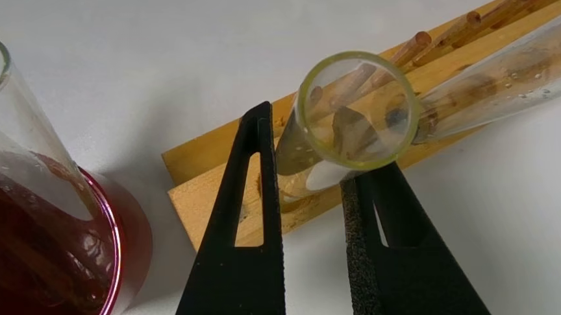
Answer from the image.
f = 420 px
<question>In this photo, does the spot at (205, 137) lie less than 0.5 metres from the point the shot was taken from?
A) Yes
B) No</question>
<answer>A</answer>
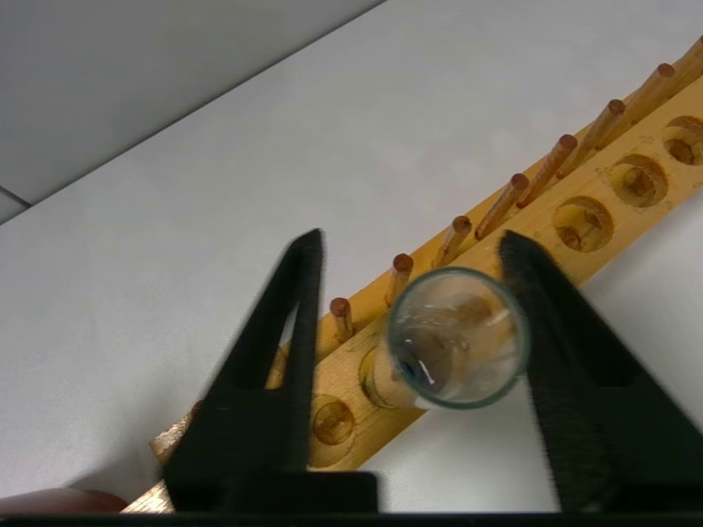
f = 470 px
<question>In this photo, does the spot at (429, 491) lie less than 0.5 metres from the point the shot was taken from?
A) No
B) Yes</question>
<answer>B</answer>
